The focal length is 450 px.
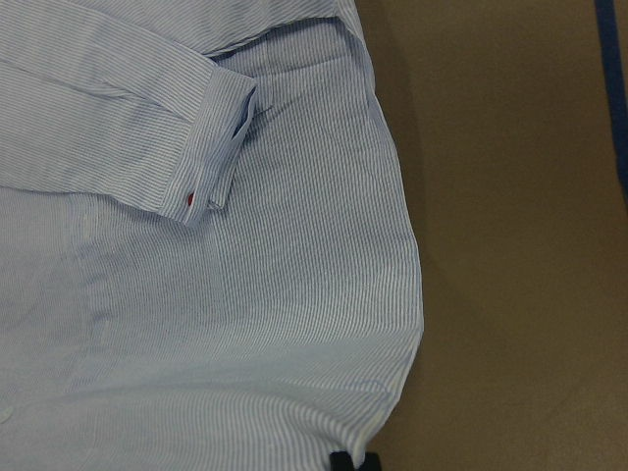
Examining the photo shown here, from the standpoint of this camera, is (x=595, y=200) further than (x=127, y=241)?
No

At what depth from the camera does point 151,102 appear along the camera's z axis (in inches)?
13.78

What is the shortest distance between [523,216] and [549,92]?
0.252 ft

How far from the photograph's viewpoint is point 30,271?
400mm

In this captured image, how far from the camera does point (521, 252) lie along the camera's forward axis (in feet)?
0.950

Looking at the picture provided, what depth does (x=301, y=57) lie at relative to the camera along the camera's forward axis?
0.314 metres

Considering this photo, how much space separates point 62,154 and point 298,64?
0.216m

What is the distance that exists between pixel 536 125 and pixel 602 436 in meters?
0.201

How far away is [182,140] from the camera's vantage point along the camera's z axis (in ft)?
1.129

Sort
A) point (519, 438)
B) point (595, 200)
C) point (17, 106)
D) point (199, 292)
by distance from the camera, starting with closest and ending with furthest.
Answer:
1. point (595, 200)
2. point (519, 438)
3. point (199, 292)
4. point (17, 106)

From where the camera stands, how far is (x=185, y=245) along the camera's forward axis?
35.4 cm

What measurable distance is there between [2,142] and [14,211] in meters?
0.061

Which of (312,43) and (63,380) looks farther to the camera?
(63,380)

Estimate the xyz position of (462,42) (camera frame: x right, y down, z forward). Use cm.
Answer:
(9.4, -12.2, 28.8)

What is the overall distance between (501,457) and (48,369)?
1.231ft

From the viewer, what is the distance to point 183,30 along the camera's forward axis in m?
0.336

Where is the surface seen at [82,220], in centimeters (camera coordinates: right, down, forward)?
(-19.5, -1.2, 38.0)

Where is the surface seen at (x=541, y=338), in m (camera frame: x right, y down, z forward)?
(0.145, 0.067, 0.291)

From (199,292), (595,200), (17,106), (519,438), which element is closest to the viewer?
(595,200)

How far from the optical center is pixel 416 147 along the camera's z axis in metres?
0.301

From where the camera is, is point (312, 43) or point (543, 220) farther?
point (312, 43)

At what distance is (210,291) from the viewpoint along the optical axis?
35.1 cm

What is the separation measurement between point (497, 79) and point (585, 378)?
196 millimetres
